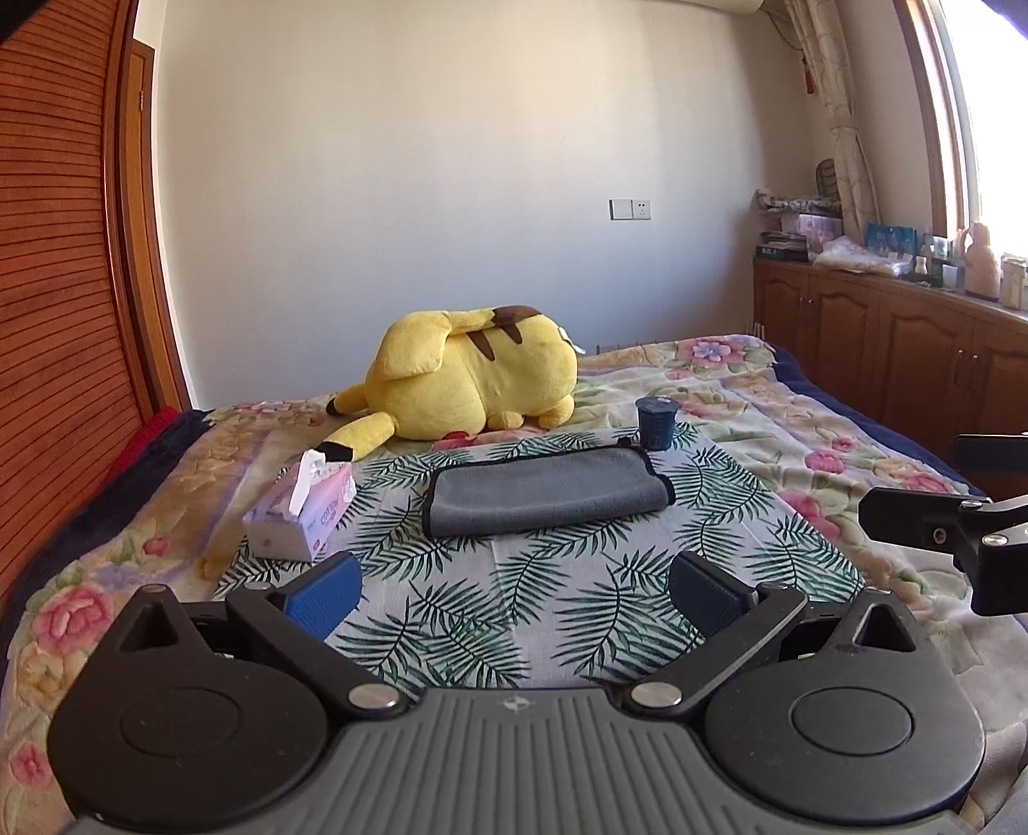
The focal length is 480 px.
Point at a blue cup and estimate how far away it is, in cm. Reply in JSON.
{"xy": [656, 422], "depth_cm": 67.3}
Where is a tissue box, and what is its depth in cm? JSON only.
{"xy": [302, 514], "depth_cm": 48.6}
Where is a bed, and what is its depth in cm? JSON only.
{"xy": [835, 463], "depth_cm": 63.3}
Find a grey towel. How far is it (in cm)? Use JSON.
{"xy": [545, 492], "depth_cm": 58.1}
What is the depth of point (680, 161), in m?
1.616
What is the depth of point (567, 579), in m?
0.449
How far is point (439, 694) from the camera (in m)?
0.060
